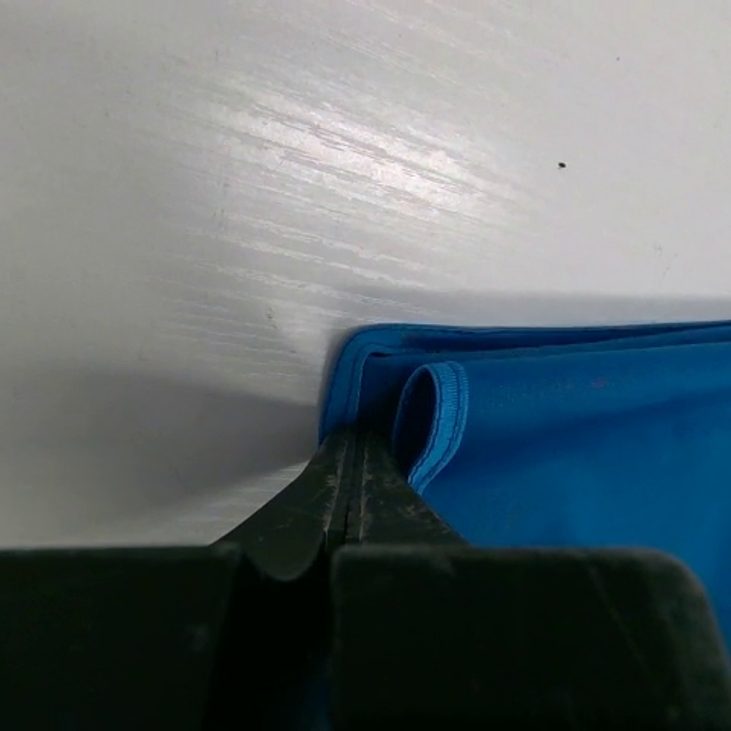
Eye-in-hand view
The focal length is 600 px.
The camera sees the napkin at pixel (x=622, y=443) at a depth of 20 cm.
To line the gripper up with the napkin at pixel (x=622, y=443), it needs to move 9 cm right.
